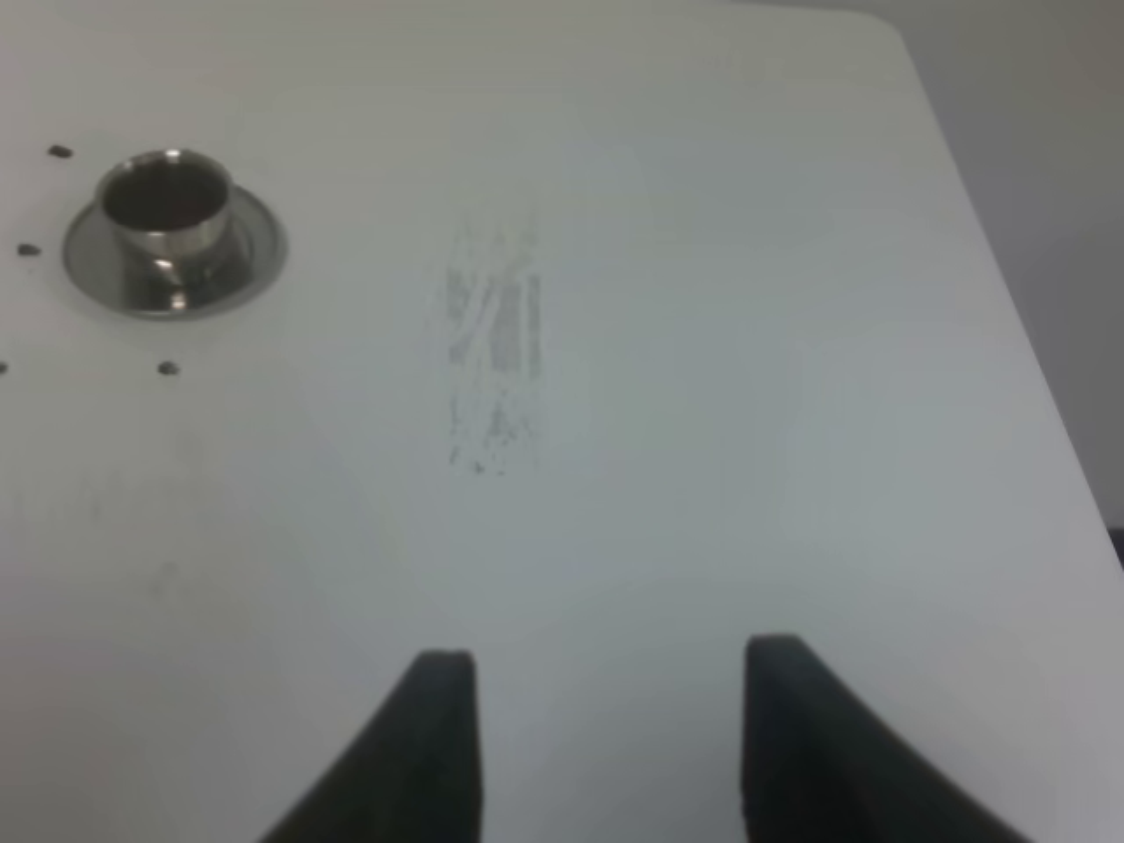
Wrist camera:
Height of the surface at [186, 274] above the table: 0.016 meters.
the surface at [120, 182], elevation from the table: 0.041 meters.
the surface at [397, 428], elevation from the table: 0.000 meters.
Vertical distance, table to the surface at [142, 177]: 0.039 meters.
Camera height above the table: 0.348 meters.
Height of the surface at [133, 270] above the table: 0.015 meters.
